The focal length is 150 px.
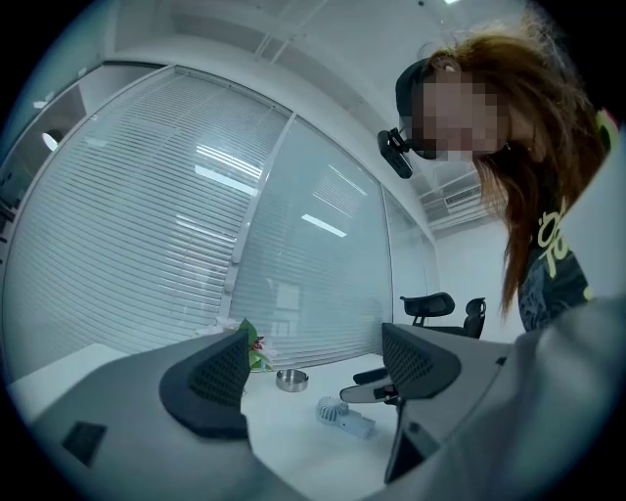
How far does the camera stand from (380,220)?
3.997ft

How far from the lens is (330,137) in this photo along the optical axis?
1.052 metres

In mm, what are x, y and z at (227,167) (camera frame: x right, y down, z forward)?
(-376, -355, 524)

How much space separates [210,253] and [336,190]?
818 millimetres

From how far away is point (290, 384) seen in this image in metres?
0.325

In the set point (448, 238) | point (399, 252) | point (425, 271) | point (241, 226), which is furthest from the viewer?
point (448, 238)

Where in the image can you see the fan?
(344, 416)

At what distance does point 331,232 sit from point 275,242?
337 mm

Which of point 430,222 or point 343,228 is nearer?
point 343,228

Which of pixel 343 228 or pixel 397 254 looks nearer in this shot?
pixel 343 228

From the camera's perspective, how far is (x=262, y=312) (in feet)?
1.642

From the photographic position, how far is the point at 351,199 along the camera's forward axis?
1.014 meters

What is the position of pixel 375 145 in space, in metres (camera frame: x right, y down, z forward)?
(0.830, -1.485, 1.727)

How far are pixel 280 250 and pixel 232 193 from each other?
11.92 inches

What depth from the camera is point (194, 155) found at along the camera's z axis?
1.441 ft

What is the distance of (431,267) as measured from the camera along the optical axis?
6.848ft

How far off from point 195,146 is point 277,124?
55.9 centimetres

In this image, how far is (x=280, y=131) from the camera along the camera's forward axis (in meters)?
0.766
